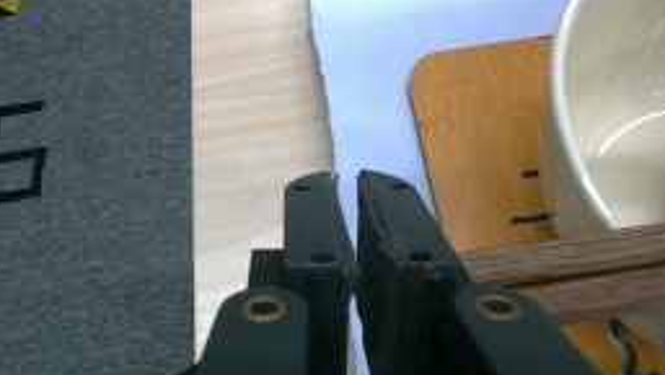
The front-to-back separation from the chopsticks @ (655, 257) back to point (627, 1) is 5 cm.
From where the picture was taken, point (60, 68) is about 103 cm away.
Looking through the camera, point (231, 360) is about 6 cm away.
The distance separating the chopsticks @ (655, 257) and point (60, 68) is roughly 112 cm.
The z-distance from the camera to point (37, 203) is 92 cm.
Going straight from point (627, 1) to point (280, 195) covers 13 cm.
